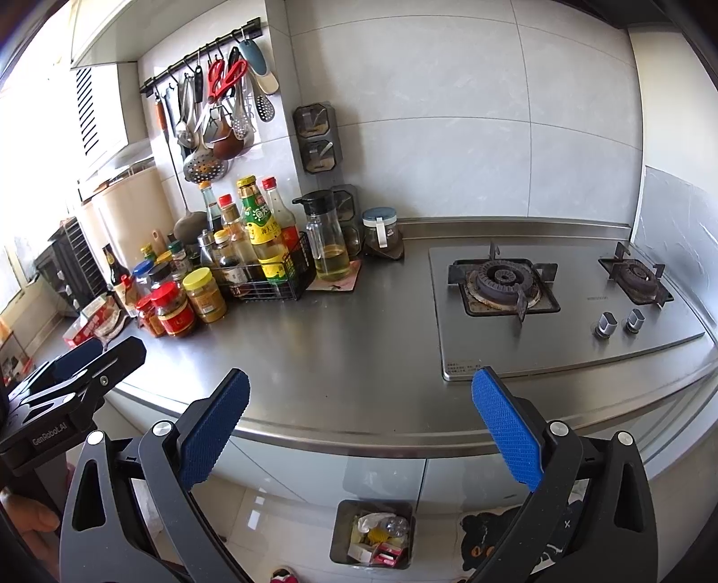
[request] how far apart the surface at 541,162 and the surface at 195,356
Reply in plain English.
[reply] 95.7 centimetres
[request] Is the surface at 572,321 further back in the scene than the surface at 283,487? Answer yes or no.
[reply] No
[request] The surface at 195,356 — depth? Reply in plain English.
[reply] The surface at 195,356 sits about 47.2 centimetres away.
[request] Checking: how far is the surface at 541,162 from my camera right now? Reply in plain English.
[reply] The surface at 541,162 sits about 56.6 centimetres away.
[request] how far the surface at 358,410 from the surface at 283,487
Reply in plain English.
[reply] Roughly 60.0 centimetres.
